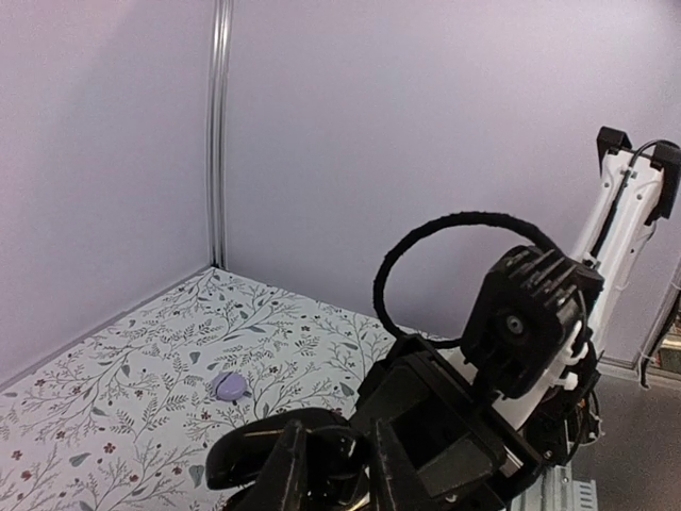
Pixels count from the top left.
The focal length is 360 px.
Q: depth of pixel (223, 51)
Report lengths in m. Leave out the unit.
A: 0.716
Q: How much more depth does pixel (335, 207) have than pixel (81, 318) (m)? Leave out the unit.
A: 0.188
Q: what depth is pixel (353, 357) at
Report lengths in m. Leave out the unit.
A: 0.595
